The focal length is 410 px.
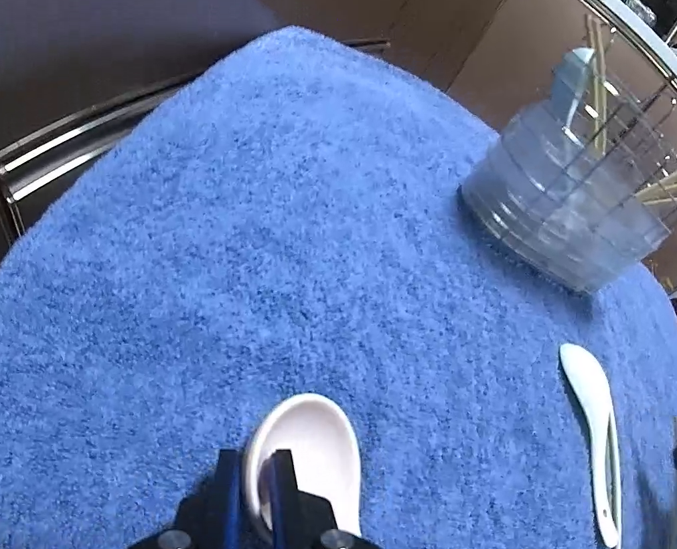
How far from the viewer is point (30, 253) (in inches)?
5.00

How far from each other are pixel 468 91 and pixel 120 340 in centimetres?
121.8

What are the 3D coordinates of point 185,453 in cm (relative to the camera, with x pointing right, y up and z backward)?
(-4.8, -5.7, -11.5)

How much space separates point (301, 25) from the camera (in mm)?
384

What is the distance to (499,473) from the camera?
0.541ft

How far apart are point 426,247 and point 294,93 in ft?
0.462

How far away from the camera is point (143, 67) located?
26.0 cm

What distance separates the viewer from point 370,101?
0.307 metres

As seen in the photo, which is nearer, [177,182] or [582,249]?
[177,182]

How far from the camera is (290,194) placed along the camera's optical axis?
203 mm

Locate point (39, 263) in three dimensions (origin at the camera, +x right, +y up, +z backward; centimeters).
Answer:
(-11.1, 0.9, -12.7)

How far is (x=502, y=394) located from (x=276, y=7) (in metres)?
0.367

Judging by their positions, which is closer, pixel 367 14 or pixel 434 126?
pixel 434 126

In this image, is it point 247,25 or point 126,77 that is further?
point 247,25

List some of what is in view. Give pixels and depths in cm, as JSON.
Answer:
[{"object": "pale pink soup spoon", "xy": [319, 457], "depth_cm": 12.4}, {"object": "blue towel", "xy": [262, 225], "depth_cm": 18.3}]

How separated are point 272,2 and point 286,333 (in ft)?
1.072

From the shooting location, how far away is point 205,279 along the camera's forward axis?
15.5 cm

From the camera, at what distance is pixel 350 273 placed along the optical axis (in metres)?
0.189
